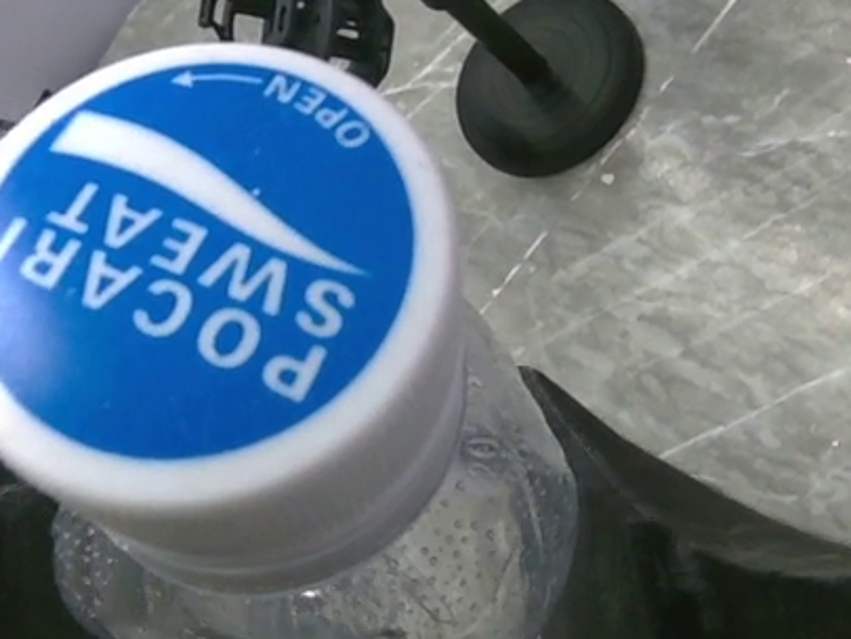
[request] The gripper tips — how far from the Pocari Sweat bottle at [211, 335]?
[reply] roughly 0.089 m
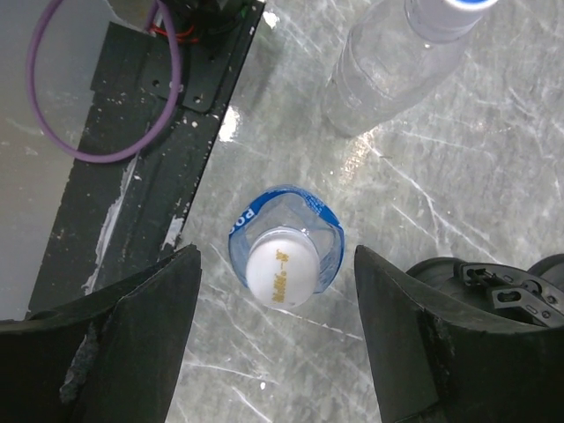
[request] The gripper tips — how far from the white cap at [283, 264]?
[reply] roughly 0.015 m
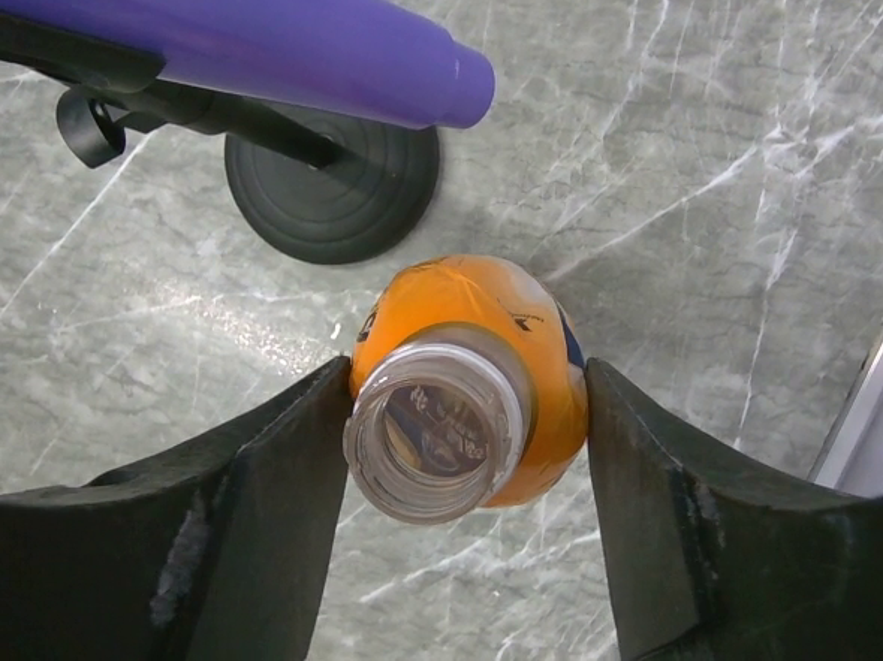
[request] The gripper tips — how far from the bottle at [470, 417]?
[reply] roughly 0.030 m
